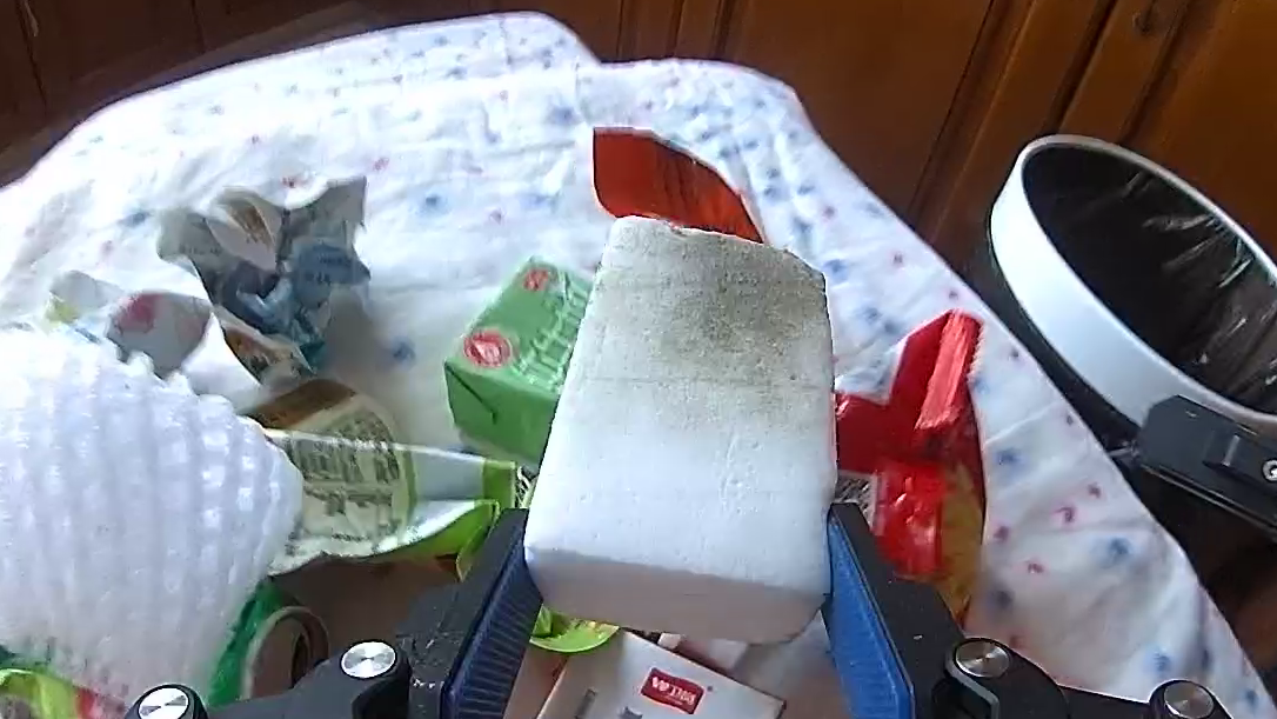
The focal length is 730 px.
Query: Not the length, the width: how wide is the white foam block at pixel x=692, y=471? Answer in cm.
Result: I'd say 4.8 centimeters.
Query: What's nearer the camera in this picture, the green carton or the white foam block at pixel x=692, y=471?
Result: The white foam block is nearer.
